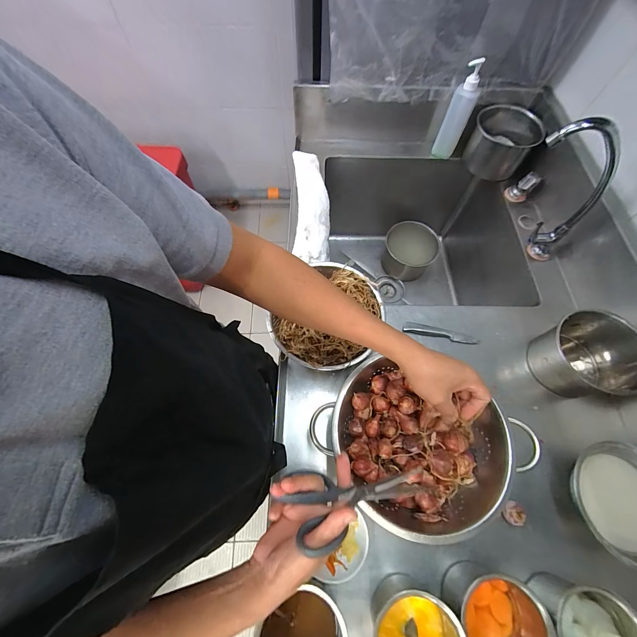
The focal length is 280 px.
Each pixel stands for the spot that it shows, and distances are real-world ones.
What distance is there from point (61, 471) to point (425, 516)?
0.454m

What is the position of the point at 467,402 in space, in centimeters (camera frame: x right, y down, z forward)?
(20.8, 11.7, 39.3)

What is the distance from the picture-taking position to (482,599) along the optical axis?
42.3 centimetres

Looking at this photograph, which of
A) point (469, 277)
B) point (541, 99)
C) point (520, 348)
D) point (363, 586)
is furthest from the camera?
point (469, 277)

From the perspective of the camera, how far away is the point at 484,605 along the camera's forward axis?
16.62 inches

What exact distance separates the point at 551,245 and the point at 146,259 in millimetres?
878

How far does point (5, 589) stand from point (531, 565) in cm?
65.3

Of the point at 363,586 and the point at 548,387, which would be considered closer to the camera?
the point at 363,586

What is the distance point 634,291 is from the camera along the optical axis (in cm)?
59.6

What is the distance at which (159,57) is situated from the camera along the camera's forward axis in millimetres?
1268

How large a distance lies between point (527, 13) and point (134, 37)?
1455 millimetres

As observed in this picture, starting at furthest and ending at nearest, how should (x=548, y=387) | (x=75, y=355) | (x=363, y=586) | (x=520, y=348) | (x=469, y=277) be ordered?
1. (x=469, y=277)
2. (x=520, y=348)
3. (x=548, y=387)
4. (x=363, y=586)
5. (x=75, y=355)

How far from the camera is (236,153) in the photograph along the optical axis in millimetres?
1619

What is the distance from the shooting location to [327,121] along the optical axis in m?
0.837

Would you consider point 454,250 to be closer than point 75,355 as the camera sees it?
No

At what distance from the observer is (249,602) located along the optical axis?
0.285m

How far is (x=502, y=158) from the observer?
2.571 feet

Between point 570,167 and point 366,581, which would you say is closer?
point 366,581

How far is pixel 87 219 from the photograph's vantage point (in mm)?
170

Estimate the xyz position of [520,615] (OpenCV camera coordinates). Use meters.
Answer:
(0.272, 0.401, 0.382)

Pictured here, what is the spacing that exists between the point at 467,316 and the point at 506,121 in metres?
0.630

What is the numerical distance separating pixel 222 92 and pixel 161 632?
1.805m

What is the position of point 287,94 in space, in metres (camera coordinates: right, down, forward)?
(-0.139, -1.004, 1.268)
